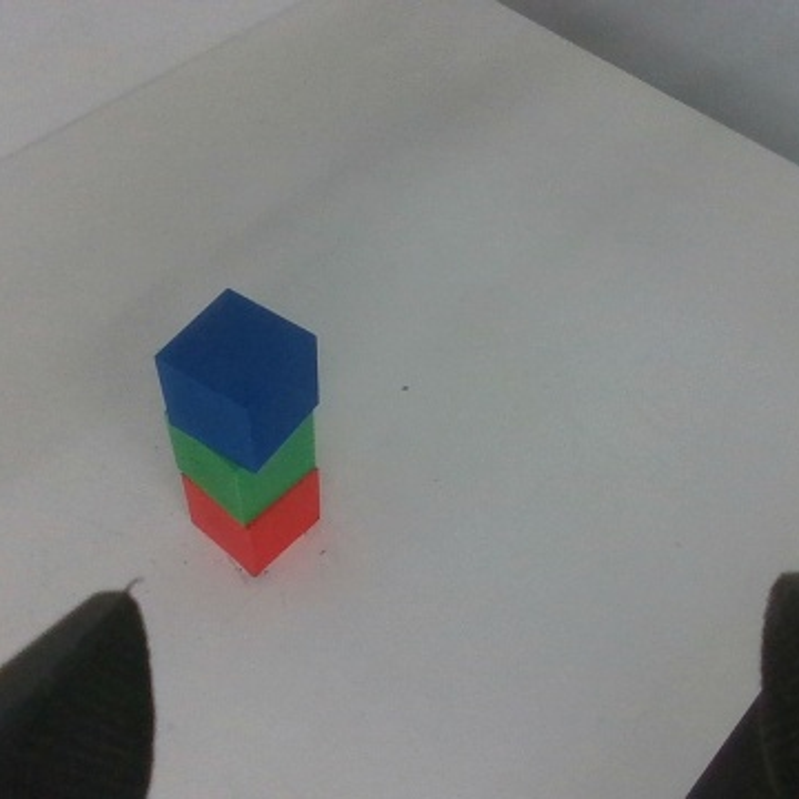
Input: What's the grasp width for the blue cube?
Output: 6.5 cm.
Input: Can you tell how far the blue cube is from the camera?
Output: 42.9 cm.
